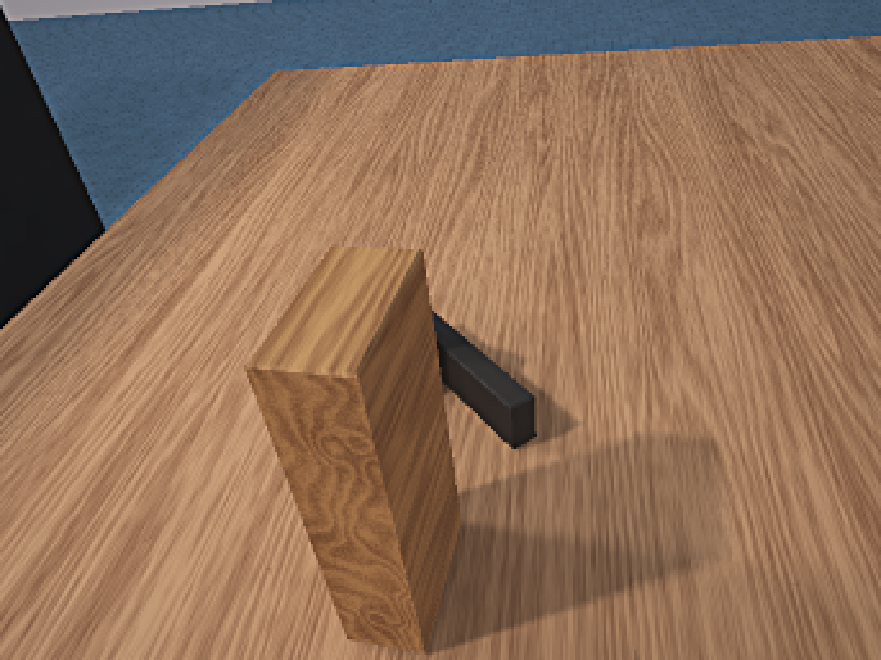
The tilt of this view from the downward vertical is 53°.
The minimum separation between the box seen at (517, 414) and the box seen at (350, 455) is 37 millimeters.
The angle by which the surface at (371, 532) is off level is 90°.
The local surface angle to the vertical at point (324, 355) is 89°.
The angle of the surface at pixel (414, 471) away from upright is 0°.
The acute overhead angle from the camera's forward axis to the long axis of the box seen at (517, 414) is 28°.
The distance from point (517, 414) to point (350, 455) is 110 millimeters.
